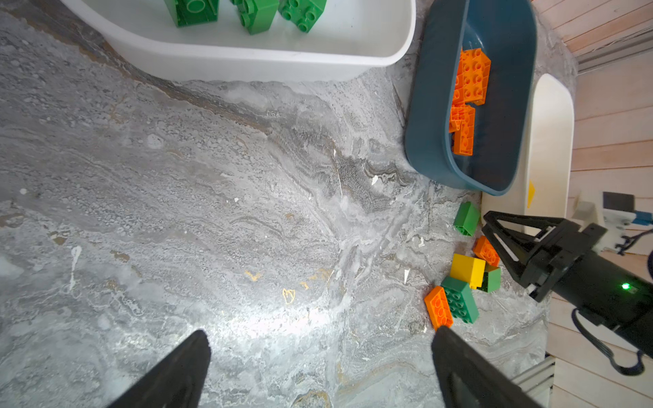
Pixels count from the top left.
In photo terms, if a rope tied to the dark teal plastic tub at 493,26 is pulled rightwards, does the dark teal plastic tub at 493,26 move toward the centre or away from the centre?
away from the centre
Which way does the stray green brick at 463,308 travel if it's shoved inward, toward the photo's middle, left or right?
left
